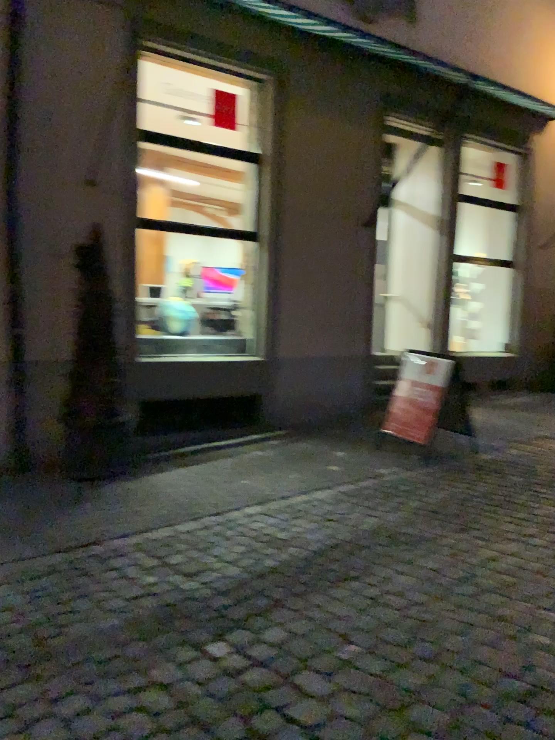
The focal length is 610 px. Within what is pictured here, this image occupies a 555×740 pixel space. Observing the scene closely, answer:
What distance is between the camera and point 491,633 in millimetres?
2658

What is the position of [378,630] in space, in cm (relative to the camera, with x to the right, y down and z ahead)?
(45, 119, 273)

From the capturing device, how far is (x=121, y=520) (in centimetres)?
434

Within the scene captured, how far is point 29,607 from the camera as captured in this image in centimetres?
312

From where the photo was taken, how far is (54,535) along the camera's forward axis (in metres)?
4.11

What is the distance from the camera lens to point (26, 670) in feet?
8.28

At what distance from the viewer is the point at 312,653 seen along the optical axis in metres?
2.58

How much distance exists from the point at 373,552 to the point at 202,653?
137 centimetres

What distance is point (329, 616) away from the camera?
9.50 ft

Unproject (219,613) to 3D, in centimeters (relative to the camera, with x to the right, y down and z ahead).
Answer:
(-28, 122, 298)

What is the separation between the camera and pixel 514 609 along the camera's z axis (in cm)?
286

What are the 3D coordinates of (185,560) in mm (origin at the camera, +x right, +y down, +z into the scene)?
(-541, 1178, 3637)

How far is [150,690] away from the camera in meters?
2.36

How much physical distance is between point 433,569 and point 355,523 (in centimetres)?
89
